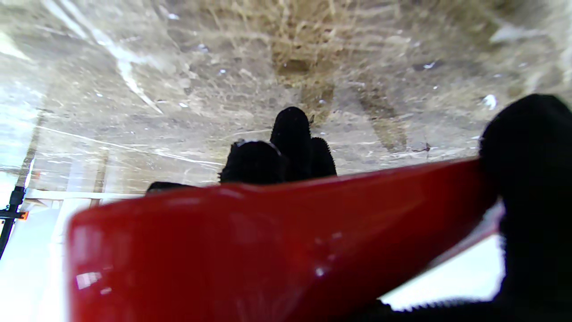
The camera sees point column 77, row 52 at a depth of 90 millimetres.
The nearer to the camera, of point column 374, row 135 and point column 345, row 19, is point column 345, row 19.
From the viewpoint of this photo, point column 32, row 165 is 289 millimetres away.
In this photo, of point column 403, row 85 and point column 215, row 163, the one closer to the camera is point column 403, row 85.
